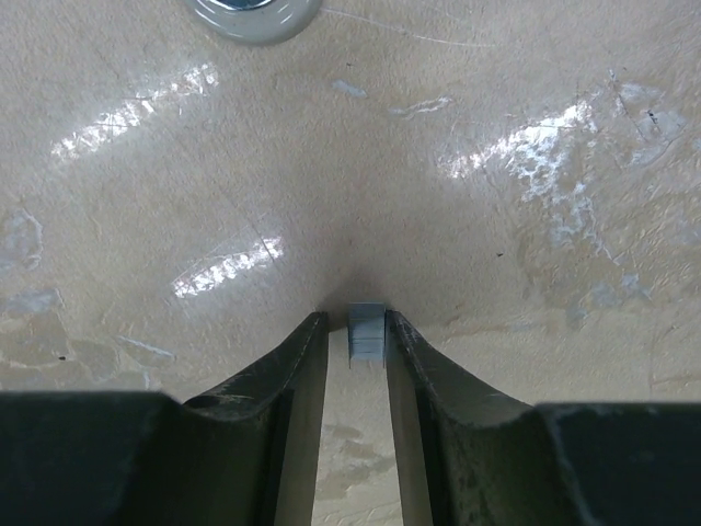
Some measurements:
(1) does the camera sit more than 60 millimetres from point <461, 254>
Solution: Yes
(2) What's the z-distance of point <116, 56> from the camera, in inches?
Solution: 4.4 inches
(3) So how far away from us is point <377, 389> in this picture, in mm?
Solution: 166 millimetres
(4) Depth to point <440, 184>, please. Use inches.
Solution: 5.1 inches
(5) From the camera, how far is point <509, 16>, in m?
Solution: 0.109 metres
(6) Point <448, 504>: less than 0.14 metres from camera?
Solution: Yes
